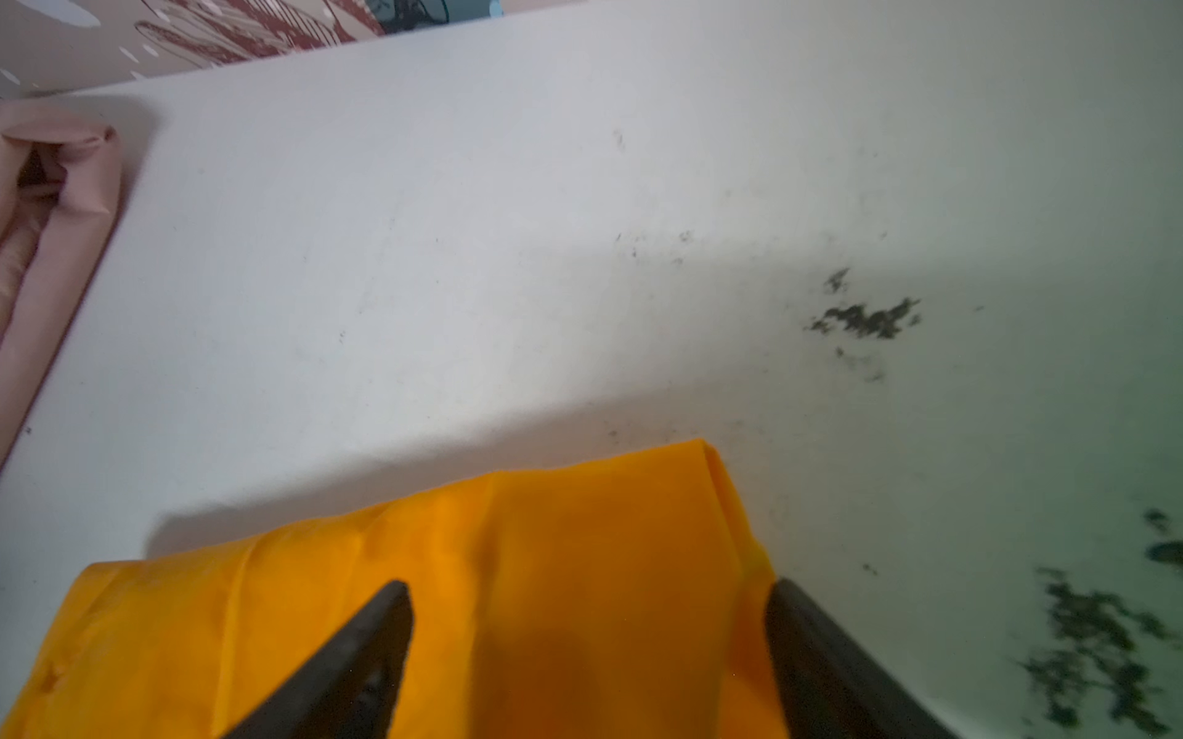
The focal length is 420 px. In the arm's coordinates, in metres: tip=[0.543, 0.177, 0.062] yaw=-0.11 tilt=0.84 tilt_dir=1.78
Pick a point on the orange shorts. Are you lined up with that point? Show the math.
Orange shorts: at (512, 556)
Where the gripper would land, going straight down: (591, 596)
Error right in the picture ≈ -0.023 m
Error up in the picture ≈ 0.007 m
Picture right, in the arm's axes = (cos(yaw), sin(yaw)) = (cos(-0.11), sin(-0.11)) = (0.994, -0.110)
Picture up, in the arm's axes = (-sin(yaw), cos(yaw)) = (0.110, 0.994)
Move = error right × picture right + error up × picture up = -0.023 × (0.994, -0.110) + 0.007 × (0.110, 0.994) = (-0.022, 0.009) m
Goal = tip + move = (0.543, 0.177) + (-0.022, 0.009) = (0.521, 0.186) m
Distance to move = √((-0.022)² + 0.009²) = 0.024 m
Lined up (within 0.02 m)? 0.024 ≥ 0.02, so no
